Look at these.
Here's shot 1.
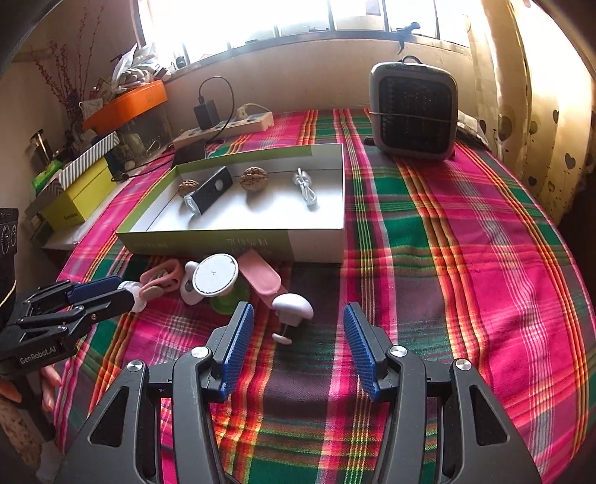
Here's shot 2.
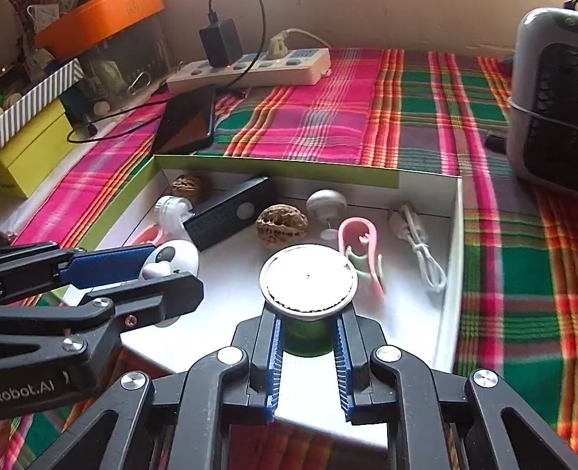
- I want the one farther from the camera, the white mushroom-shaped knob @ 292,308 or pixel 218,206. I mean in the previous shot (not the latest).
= pixel 218,206
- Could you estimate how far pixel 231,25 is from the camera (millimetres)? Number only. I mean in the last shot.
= 388
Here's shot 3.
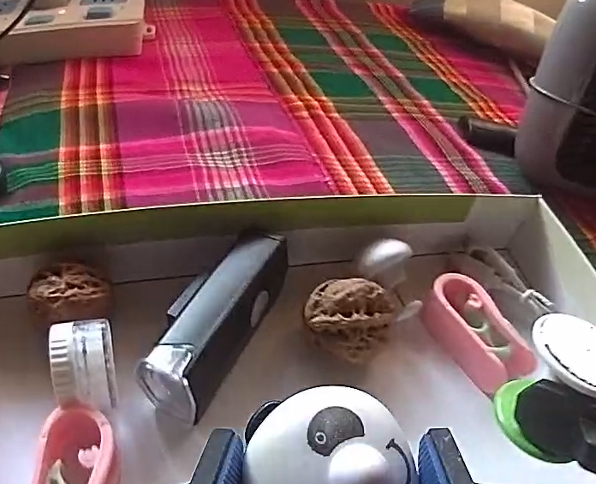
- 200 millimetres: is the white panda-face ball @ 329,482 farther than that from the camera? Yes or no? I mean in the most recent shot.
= No
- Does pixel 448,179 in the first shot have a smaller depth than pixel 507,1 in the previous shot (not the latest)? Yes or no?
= Yes
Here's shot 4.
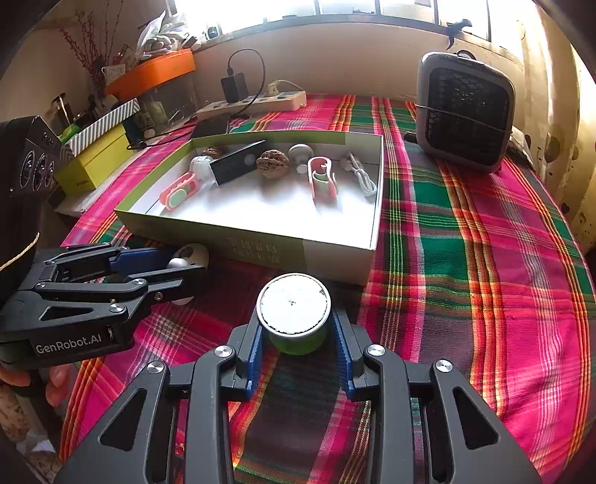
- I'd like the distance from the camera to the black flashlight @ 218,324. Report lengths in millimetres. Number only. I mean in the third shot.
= 153
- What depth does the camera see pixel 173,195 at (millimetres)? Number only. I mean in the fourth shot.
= 207
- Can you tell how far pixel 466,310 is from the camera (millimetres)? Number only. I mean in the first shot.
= 126
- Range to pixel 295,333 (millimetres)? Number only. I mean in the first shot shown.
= 141
